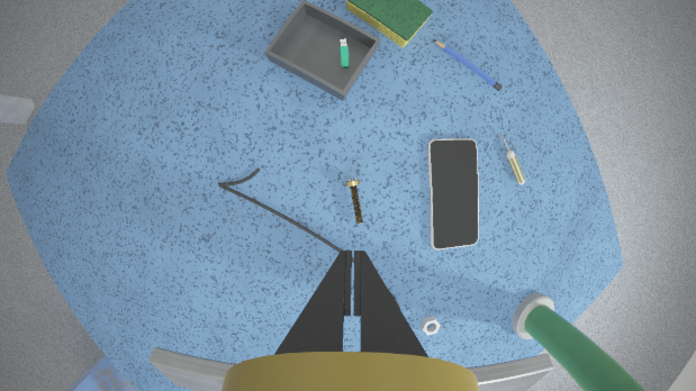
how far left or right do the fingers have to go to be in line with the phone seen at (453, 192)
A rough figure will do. 5 inches to the right
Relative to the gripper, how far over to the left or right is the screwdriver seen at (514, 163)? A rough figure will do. 9 inches to the right
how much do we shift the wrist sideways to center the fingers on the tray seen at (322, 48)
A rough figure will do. 2 inches to the left
